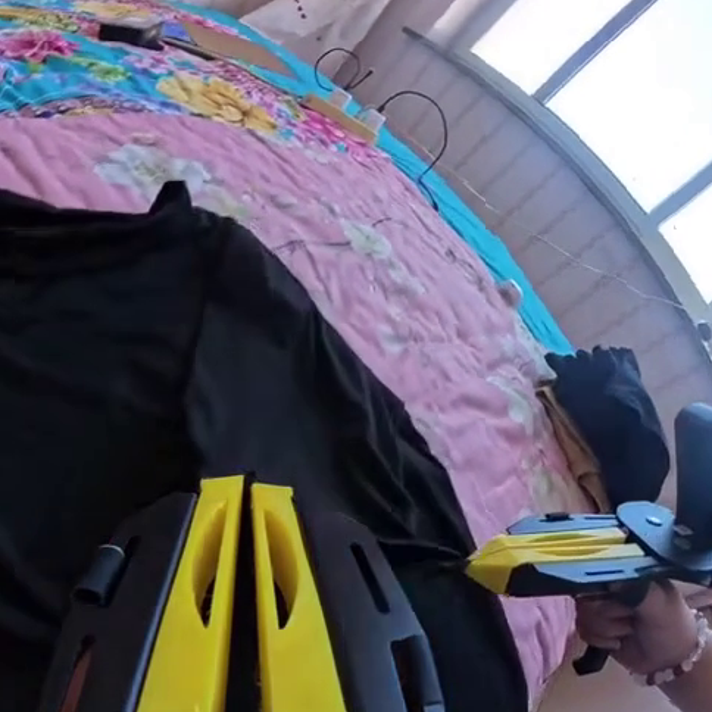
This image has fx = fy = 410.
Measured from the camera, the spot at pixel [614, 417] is 60.6 cm away.
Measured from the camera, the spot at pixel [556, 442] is 65.6 cm away.
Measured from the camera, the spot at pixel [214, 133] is 56.6 cm away.
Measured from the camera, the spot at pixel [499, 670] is 31.0 cm away.
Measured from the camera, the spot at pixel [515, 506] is 46.9 cm away.
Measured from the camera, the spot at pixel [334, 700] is 5.2 cm away.
